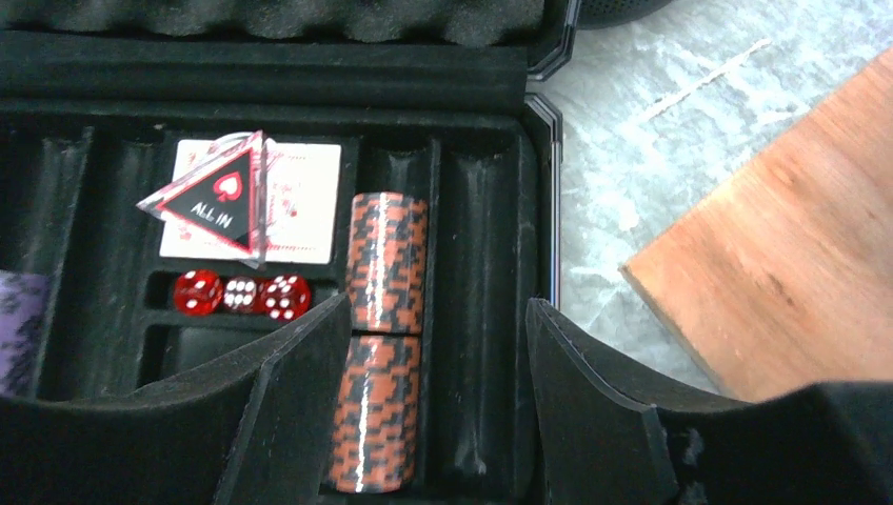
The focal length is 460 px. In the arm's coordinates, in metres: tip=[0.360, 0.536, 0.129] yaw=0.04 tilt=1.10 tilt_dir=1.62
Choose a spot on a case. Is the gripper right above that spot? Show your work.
Case: at (448, 137)
Where the gripper would land: (448, 326)
Error right in the image: about 0.000 m
Error up in the image: about 0.100 m
Image right, in the arm's axes = (cos(yaw), sin(yaw)) = (cos(0.04), sin(0.04)) = (0.999, 0.040)
Image up, in the arm's axes = (-sin(yaw), cos(yaw)) = (-0.040, 0.999)
Move = error right * image right + error up * image up = 0.000 * (0.999, 0.040) + 0.100 * (-0.040, 0.999) = (-0.004, 0.100) m
New position = tip + move = (0.360, 0.536) + (-0.004, 0.100) = (0.356, 0.636) m
Length of the move = sqrt((-0.004)^2 + 0.100^2) = 0.100 m
Lined up (within 0.02 m)? 0.100 >= 0.02, so no
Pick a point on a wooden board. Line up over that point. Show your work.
Wooden board: at (763, 276)
Where the gripper would land: (448, 326)
Error right in the image: about 0.174 m
Error up in the image: about 0.026 m
Image right, in the arm's axes = (cos(yaw), sin(yaw)) = (cos(0.04), sin(0.04)) = (0.999, 0.040)
Image up, in the arm's axes = (-sin(yaw), cos(yaw)) = (-0.040, 0.999)
Move = error right * image right + error up * image up = 0.174 * (0.999, 0.040) + 0.026 * (-0.040, 0.999) = (0.173, 0.033) m
New position = tip + move = (0.360, 0.536) + (0.173, 0.033) = (0.533, 0.569) m
Length of the move = sqrt(0.173^2 + 0.033^2) = 0.176 m
Lined up already (within 0.02 m)? 0.176 >= 0.02, so no
